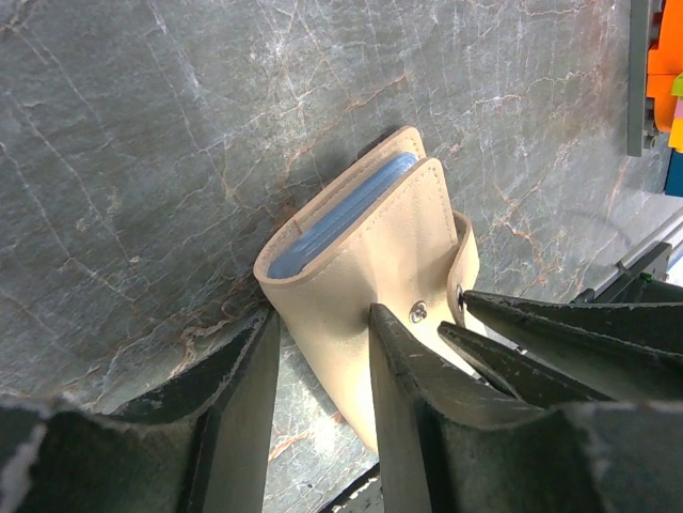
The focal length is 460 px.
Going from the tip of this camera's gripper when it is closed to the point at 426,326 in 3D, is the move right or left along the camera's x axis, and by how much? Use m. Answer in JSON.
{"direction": "right", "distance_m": 0.038}

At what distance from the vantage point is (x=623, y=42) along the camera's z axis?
0.28 m

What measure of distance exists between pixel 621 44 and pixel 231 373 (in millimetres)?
308

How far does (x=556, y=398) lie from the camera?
112mm

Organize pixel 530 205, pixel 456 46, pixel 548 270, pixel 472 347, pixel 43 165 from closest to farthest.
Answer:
pixel 43 165, pixel 472 347, pixel 456 46, pixel 530 205, pixel 548 270

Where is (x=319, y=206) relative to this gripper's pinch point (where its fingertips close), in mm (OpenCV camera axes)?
(-1, -35, 0)

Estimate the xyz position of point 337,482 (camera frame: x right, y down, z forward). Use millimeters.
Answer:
(-2, 101, 206)

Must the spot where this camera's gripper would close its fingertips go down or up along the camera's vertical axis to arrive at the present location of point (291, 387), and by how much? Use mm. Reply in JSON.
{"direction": "down", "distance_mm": 29}

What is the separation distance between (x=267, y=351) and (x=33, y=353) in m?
0.06

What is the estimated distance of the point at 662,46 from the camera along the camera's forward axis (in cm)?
27.8

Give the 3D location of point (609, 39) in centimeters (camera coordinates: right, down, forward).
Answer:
(15.4, -12.5, 26.8)

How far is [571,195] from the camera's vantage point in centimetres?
29.2

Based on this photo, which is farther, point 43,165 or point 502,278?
point 502,278

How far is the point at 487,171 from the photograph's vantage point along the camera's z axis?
8.56 inches

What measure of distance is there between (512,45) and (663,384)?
0.506ft

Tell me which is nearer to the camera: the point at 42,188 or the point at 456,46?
the point at 42,188

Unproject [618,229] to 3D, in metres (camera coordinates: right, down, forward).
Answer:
(0.223, -0.022, 0.376)

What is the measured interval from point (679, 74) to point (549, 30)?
0.12 m

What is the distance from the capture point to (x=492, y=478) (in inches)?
1.88

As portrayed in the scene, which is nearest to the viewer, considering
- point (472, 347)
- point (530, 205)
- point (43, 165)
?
point (43, 165)

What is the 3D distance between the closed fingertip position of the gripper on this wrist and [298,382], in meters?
0.04

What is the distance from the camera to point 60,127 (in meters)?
0.10

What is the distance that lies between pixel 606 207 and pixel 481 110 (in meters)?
0.20

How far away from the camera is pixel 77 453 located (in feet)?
0.12

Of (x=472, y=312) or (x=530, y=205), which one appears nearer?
(x=472, y=312)

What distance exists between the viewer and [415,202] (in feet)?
0.48

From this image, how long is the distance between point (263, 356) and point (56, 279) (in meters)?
0.05
